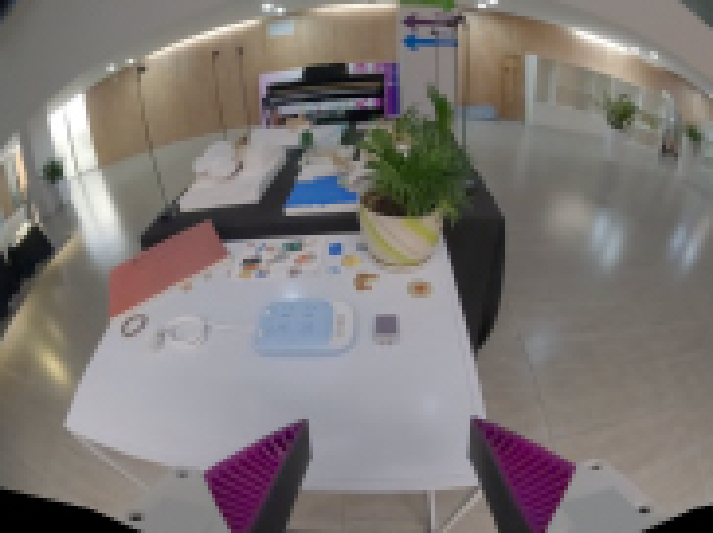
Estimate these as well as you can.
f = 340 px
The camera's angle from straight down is 55°.
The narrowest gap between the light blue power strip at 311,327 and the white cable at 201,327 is 4.3 inches.
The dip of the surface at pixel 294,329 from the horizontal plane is 7°.
